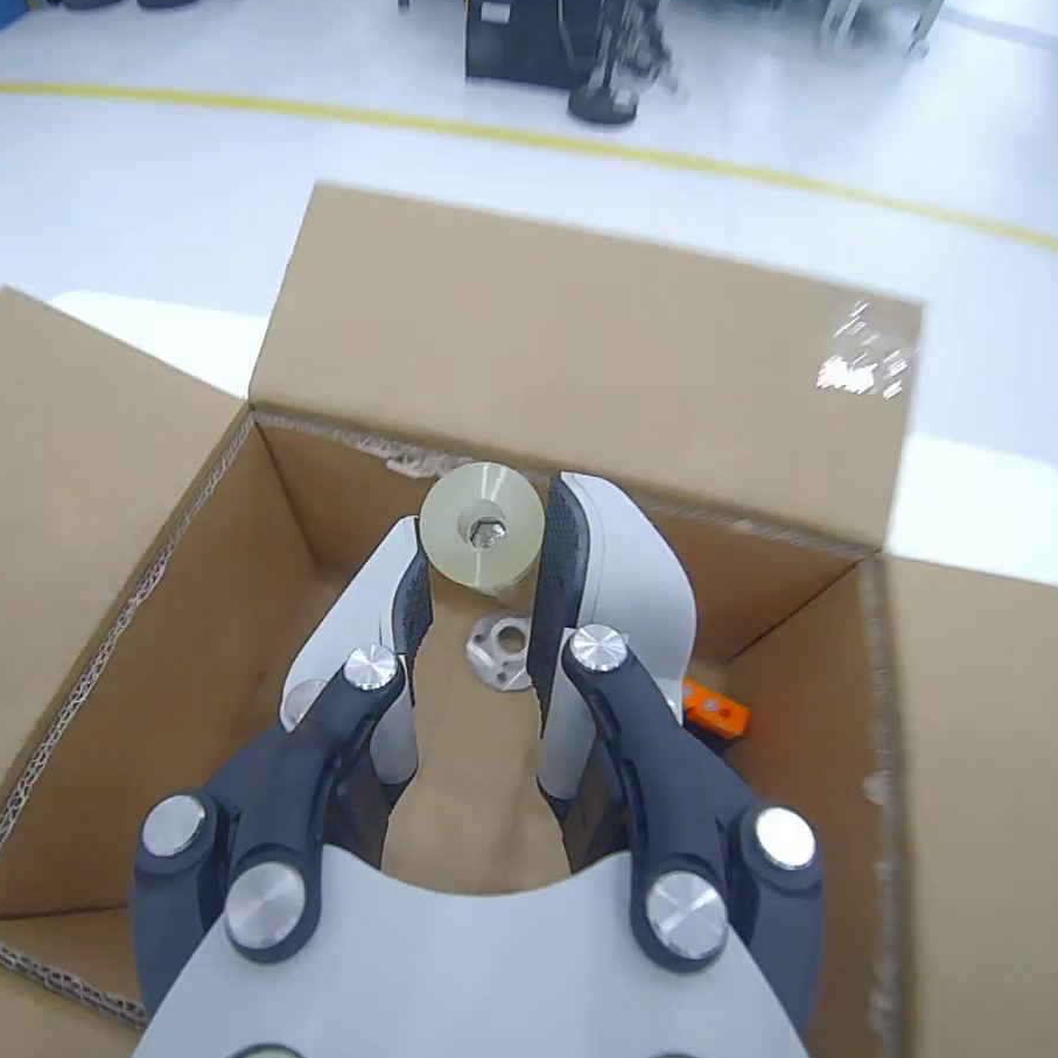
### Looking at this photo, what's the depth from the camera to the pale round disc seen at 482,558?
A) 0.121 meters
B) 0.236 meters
A

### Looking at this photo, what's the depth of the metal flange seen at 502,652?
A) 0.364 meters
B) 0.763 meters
A

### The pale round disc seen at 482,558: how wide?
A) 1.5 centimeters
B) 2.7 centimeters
B

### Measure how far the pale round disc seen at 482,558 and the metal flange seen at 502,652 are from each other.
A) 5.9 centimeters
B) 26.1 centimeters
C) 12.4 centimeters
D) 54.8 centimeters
B

